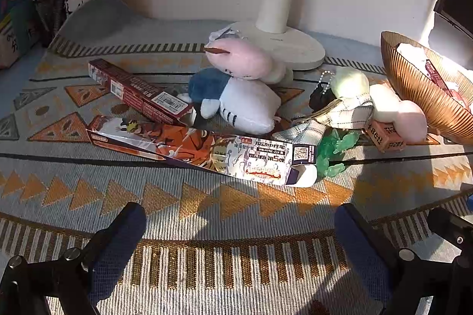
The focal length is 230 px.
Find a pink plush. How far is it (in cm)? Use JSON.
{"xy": [237, 58], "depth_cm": 16.2}
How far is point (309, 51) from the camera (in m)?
0.310
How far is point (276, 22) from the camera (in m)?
0.329
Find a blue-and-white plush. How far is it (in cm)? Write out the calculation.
Position in the image: (247, 104)
Edge pixels: (189, 84), (274, 114)
Span in the image = √((274 - 189)² + (114 - 84)²) = 90 px
Real span ≈ 7.2 cm
Depth = focal length · real span / span in the image = 230 · 7.2 / 90 = 18.4 cm
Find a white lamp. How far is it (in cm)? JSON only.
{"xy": [294, 47], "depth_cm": 30.8}
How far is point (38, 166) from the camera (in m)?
0.141
